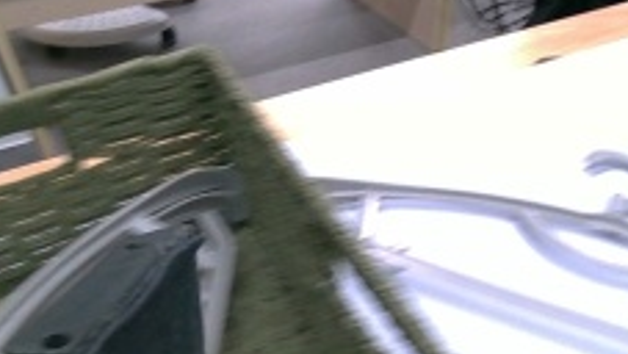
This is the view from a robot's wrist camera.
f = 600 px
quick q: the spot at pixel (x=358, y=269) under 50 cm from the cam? Yes
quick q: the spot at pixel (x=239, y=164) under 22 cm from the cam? No
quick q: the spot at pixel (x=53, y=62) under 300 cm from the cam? Yes
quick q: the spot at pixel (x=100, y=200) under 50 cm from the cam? Yes
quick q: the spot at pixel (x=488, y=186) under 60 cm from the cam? Yes
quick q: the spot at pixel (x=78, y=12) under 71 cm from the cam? No
